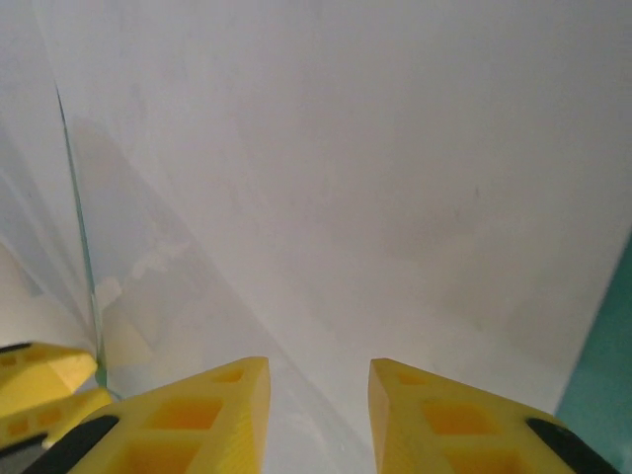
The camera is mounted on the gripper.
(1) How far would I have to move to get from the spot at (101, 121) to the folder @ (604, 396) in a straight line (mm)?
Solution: 195 mm
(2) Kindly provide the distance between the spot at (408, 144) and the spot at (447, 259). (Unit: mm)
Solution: 31 mm
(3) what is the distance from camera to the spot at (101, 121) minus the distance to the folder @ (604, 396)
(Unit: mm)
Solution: 74 mm
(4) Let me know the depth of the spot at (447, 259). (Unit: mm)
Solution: 100 mm
